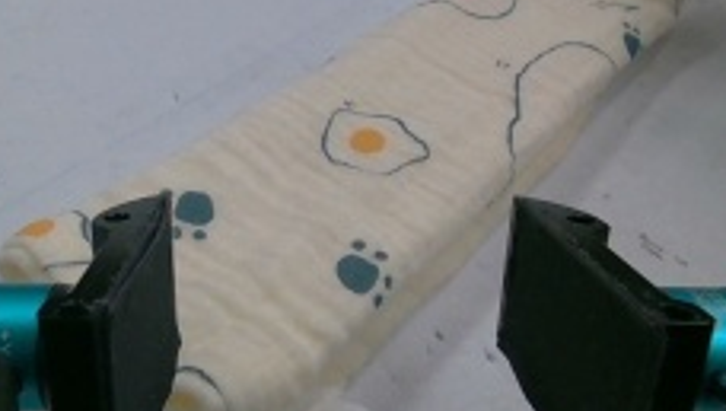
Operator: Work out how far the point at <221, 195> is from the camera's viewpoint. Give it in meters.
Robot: 0.17 m.
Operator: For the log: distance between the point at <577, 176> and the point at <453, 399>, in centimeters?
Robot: 10 cm.
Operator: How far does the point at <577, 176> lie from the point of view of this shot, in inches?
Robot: 10 in.
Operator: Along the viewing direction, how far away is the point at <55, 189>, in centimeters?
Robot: 19 cm.
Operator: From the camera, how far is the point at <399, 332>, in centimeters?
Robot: 19 cm.
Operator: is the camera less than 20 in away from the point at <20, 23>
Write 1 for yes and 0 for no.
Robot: 1
